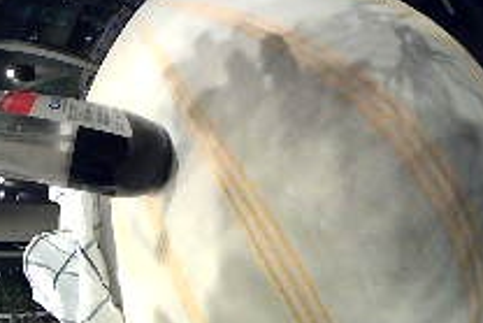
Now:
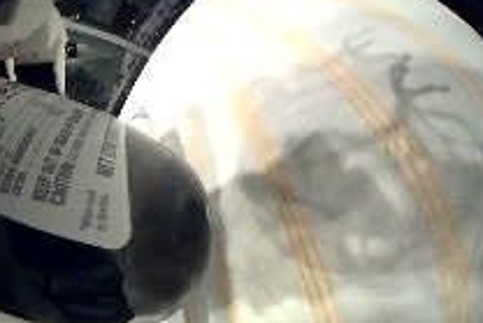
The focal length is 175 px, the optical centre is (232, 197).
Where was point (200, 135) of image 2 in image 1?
hidden
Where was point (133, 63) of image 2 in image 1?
[89, 79]
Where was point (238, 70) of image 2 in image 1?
[133, 76]
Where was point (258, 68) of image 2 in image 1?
[140, 71]
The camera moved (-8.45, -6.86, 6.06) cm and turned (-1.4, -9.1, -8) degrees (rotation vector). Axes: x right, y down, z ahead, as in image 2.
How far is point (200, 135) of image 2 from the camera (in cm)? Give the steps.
Same point in image 1: hidden, so can't triangulate
Depth ~ 16.0 cm
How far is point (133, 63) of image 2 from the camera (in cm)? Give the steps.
Same point in image 1: (89, 79)
Lens distortion: too large to triangulate
Depth ~ 202.5 cm
